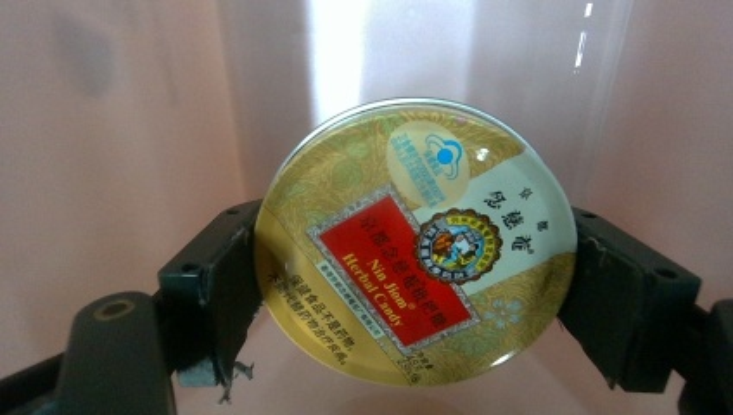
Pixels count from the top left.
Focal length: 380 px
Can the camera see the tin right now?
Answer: Yes.
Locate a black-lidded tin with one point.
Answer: Not in the image.
